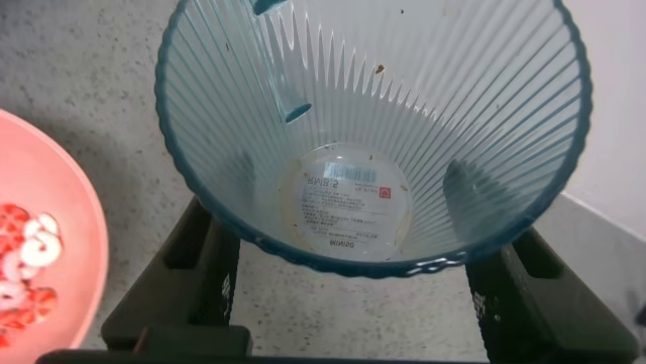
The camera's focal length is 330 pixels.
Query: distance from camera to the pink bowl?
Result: 152 mm.
